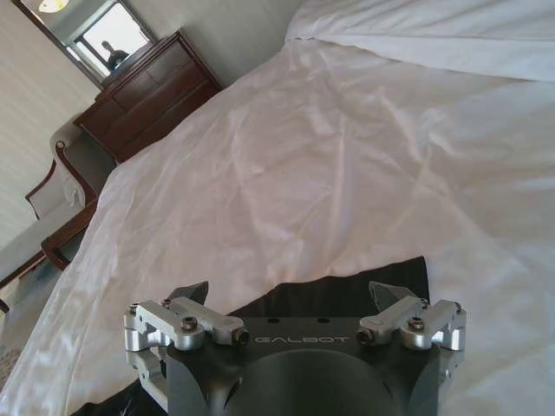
Any idea how far the surface at (333,227) is from the surface at (131,206)? Use inches.
30.0 inches
Which is closer to where the photo was taken from, the surface at (164,184) or the surface at (250,276)?
The surface at (250,276)
Tell me the distance from the viewpoint to the surface at (150,289). Use inches.
25.2 inches
